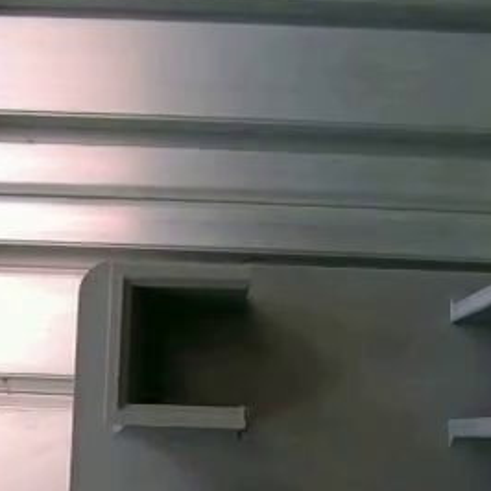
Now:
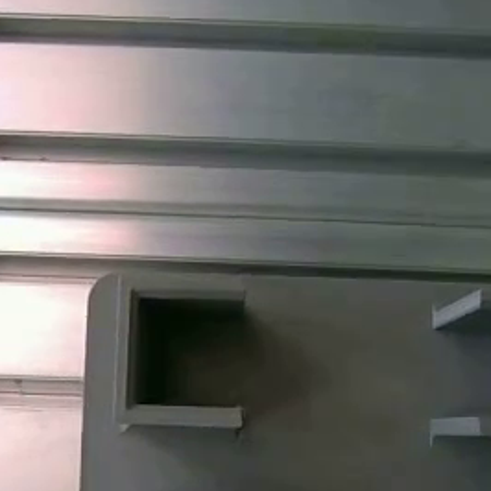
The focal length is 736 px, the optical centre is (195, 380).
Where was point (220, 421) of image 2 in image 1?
[222, 422]
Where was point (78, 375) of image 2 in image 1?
[68, 373]
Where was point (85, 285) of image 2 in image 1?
[76, 275]
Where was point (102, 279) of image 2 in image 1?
[94, 269]
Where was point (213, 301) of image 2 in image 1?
[214, 291]
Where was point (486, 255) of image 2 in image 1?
out of view
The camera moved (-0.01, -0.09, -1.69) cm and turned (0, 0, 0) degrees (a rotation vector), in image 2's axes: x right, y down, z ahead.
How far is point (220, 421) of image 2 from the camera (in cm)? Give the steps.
In image 1: (222, 422)
Lens distortion: small
With the camera's turn undone = (222, 422) rotated by (0, 0, 0) degrees = (222, 422)
Disparity in x = 222 − 220 = 2 px, too small to triangulate
Estimated depth ≈ 18.8 cm
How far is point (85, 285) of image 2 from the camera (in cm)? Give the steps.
In image 1: (76, 275)
Lens distortion: small
With the camera's turn undone = (76, 275) rotated by (0, 0, 0) degrees = (76, 275)
Disparity in y = 275 − 285 = -10 px
Pixels from centre = 275 − 380 = -105 px
Depth = (focal length × move down − pixels from centre × move ahead) / disparity = (736 × (-0.09) − (-105) × (-1.69)) / (-10) = (-66.24 − 177.45) / (-10) = -243.69 / (-10) = 24.4 cm
